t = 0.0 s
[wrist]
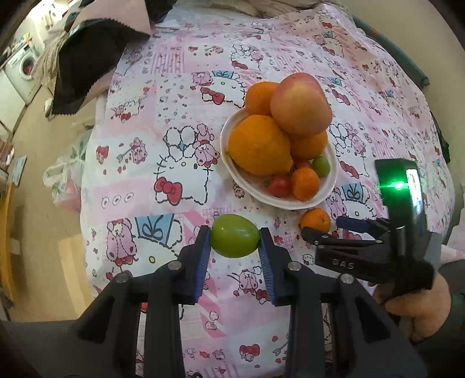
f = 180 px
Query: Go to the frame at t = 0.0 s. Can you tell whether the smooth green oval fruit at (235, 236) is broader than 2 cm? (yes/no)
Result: Yes.
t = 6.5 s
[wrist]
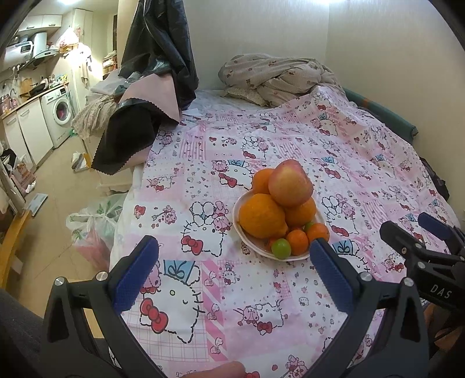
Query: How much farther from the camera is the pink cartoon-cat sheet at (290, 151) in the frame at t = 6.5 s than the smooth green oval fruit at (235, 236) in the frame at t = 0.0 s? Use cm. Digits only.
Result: 49.6
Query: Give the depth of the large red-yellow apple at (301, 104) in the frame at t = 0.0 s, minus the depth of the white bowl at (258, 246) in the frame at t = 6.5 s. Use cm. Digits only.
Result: -14.0
